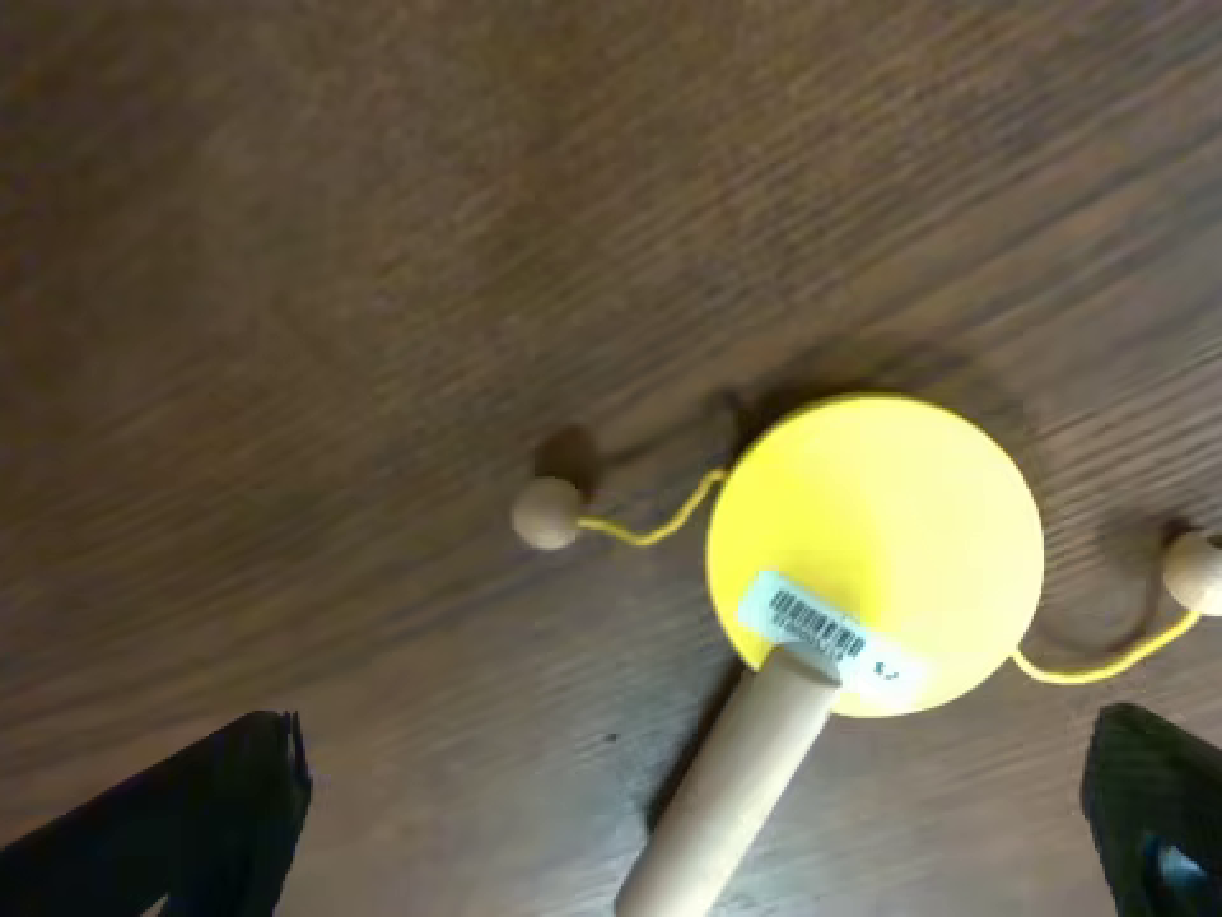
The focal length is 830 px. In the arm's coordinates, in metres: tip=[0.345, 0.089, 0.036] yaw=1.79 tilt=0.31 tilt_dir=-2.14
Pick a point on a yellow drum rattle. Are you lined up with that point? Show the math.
Yellow drum rattle: pixel (877, 584)
Where the gripper would land: (742, 631)
Offset right in the picture ≈ 0.019 m
Offset up in the picture ≈ 0.009 m
Picture right, in the arm's axes = (cos(yaw), sin(yaw)) = (cos(1.79), sin(1.79)) = (-0.217, 0.976)
Picture up, in the arm's axes = (-sin(yaw), cos(yaw)) = (-0.976, -0.217)
Move = offset right · picture right + offset up · picture up = 0.019 · (-0.217, 0.976) + 0.009 · (-0.976, -0.217) = (-0.013, 0.017) m
Target = tip + move = (0.345, 0.089) + (-0.013, 0.017) = (0.332, 0.106) m
Length of the move = √((-0.013)² + 0.017²) = 0.021 m
Lined up (within 0.02 m)? 0.021 ≥ 0.02, so no
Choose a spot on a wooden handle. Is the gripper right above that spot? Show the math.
Wooden handle: pixel (737, 790)
Where the gripper would land: (742, 631)
Offset right in the picture ≈ 0.000 m
Offset up in the picture ≈ -0.027 m
Picture right, in the arm's axes = (cos(yaw), sin(yaw)) = (cos(1.79), sin(1.79)) = (-0.217, 0.976)
Picture up, in the arm's axes = (-sin(yaw), cos(yaw)) = (-0.976, -0.217)
Move = offset right · picture right + offset up · picture up = 0.000 · (-0.217, 0.976) + (-0.027) · (-0.976, -0.217) = (0.026, 0.006) m
Target = tip + move = (0.345, 0.089) + (0.026, 0.006) = (0.371, 0.095) m
Length of the move = √(0.026² + 0.006²) = 0.027 m
Lined up (within 0.02 m)? 0.027 ≥ 0.02, so no
